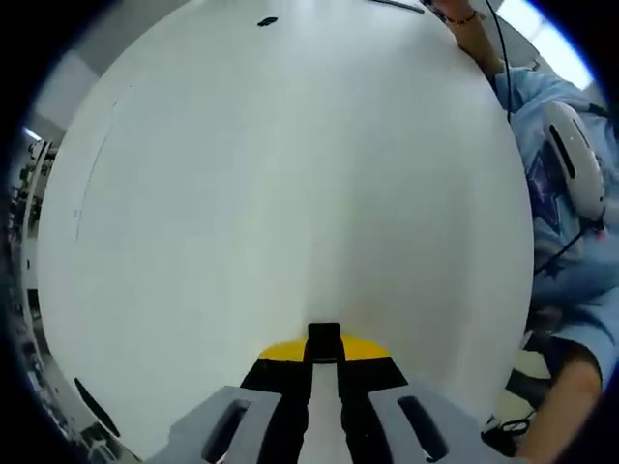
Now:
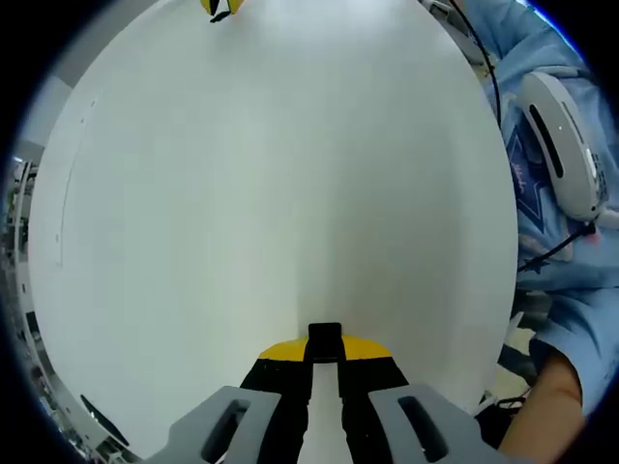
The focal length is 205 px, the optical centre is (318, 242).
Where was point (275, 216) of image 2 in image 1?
[332, 200]
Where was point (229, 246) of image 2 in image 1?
[285, 224]
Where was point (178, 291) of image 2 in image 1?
[219, 267]
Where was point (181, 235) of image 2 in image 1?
[232, 211]
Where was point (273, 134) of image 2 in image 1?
[330, 130]
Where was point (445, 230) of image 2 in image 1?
[475, 228]
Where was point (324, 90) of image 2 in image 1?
[373, 98]
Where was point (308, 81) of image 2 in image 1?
[358, 89]
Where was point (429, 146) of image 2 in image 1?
[461, 155]
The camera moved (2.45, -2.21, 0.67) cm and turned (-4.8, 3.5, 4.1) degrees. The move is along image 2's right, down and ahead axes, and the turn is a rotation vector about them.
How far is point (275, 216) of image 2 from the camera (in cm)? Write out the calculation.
Same point in image 1: (332, 200)
Lens distortion: small
Without the rotation = (332, 200) rotated by (4.8, -3.5, -4.1) degrees = (316, 181)
Disparity in x = 316 - 275 = 41 px
Pixels from centre = 316 - 318 = -2 px
Depth = (focal length · move right - pixels from centre · move ahead) / disparity = (205 · 2.45 - (-2) · 0.67) / 41 = (502.25 - (-1.34)) / 41 = 503.59 / 41 = 12.3 cm
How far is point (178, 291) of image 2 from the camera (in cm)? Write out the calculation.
Same point in image 1: (219, 267)
Lens distortion: too large to triangulate
Estimated depth ≈ 11.4 cm
